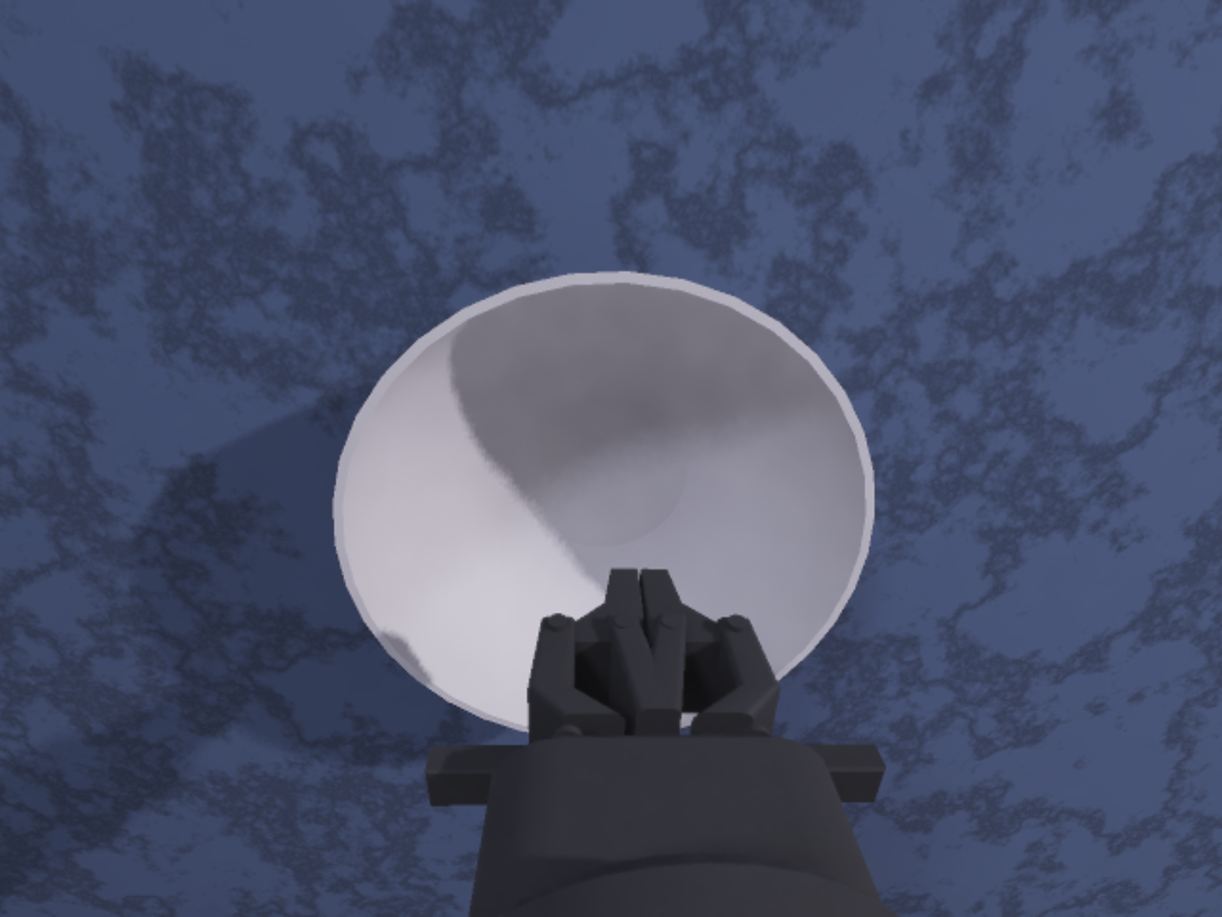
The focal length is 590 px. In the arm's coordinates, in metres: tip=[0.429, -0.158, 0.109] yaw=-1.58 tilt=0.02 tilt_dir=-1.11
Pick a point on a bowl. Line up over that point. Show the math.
Bowl: pixel (598, 478)
Going straight down, the gripper lands at: (615, 457)
Error right in the image ~ -0.007 m
Error up in the image ~ -0.010 m
Image right, in the arm's axes = (cos(yaw), sin(yaw)) = (cos(-1.58), sin(-1.58)) = (-0.009, -1.000)
Image up, in the arm's axes = (-sin(yaw), cos(yaw)) = (1.000, -0.009)
Move = error right * image right + error up * image up = -0.007 * (-0.009, -1.000) + (-0.010) * (1.000, -0.009) = (-0.010, 0.007) m
Target = tip + move = (0.429, -0.158) + (-0.010, 0.007) = (0.419, -0.151) m
Distance to move = sqrt((-0.010)**2 + 0.007**2) = 0.012 m
Lined up before the move (within 0.02 m)? 0.012 < 0.02, so yes
